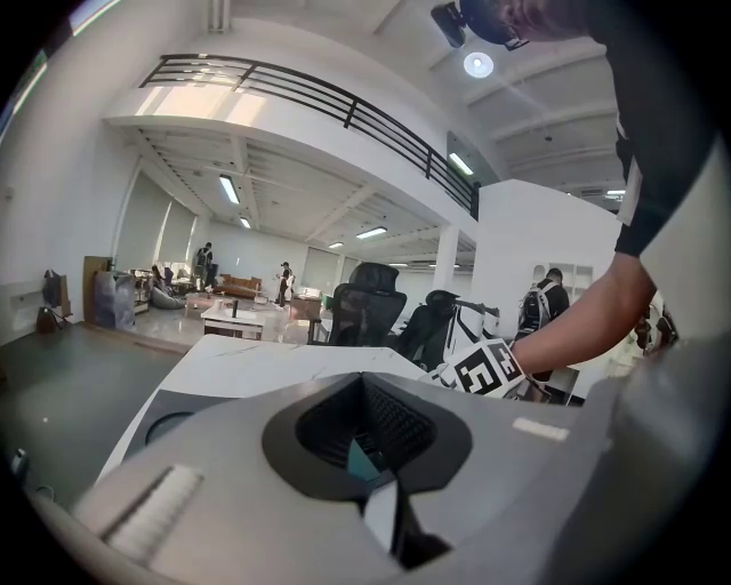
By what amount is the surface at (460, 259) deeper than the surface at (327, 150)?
3.46 meters.

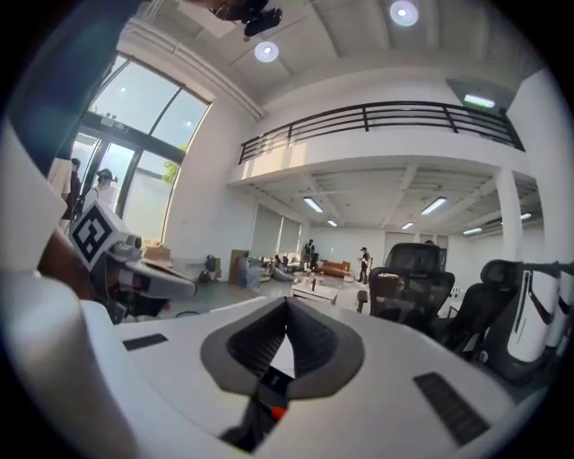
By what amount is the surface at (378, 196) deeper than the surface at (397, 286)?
2.59 meters.

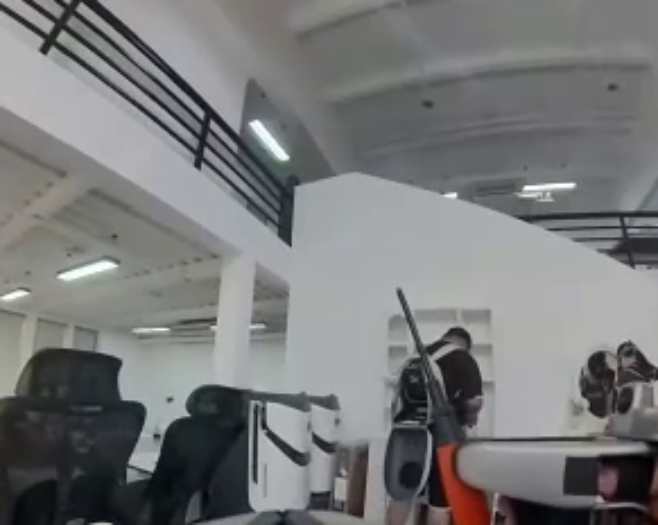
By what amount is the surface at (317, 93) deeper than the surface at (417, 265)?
2.16 meters.

